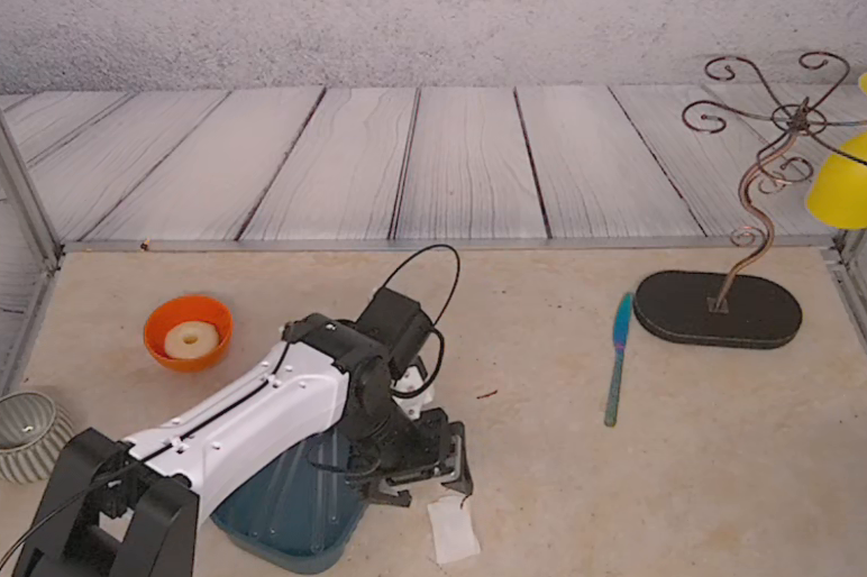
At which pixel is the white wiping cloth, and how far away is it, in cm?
(452, 531), 92.9 cm
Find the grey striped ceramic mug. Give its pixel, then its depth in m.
(5, 441), 1.008 m
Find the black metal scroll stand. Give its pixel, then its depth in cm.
(730, 308), 113.3 cm
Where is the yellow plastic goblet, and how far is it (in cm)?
(849, 190), 99.0 cm
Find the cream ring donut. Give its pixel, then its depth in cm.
(184, 339), 107.7 cm
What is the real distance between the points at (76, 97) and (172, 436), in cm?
70.5
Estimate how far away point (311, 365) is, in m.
0.636
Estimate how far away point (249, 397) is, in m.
0.585
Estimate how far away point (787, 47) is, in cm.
104.0
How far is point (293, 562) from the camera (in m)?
0.902
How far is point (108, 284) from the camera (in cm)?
121.5
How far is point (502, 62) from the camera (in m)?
1.058
